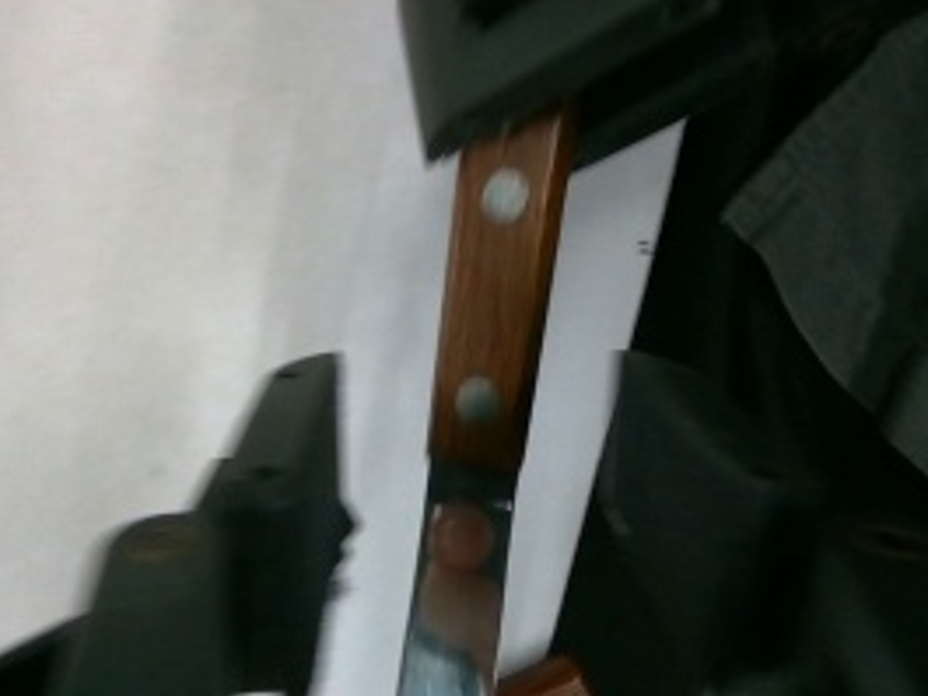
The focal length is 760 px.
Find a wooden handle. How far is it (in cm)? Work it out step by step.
Pixel: (516, 166)
Edges: (449, 276), (549, 293)
Span in pixels = sqrt((549 - 449)^2 + (293 - 276)^2) = 101 px
Physical span: about 1.2 cm
Distance from the camera = focal length * physical span / span in pixels = 760 * 1.2 / 101 = 9.0 cm
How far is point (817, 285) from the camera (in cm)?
21.8
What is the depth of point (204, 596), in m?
0.06
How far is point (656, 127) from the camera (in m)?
0.10
